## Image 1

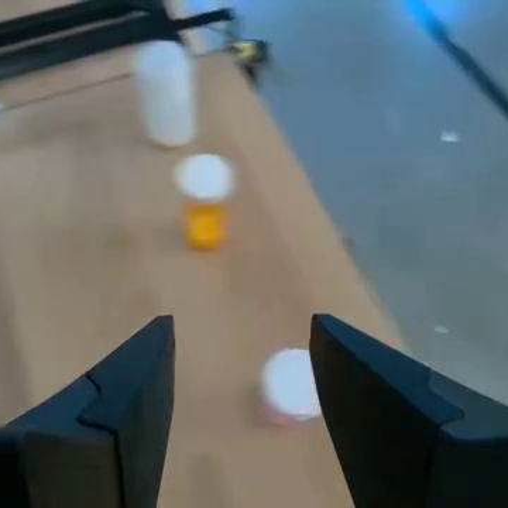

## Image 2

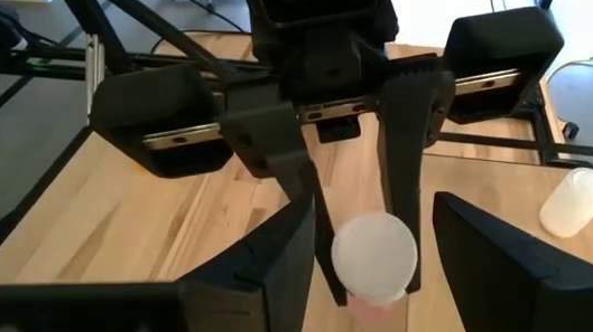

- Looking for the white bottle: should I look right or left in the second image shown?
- right
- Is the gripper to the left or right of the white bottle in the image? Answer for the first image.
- right
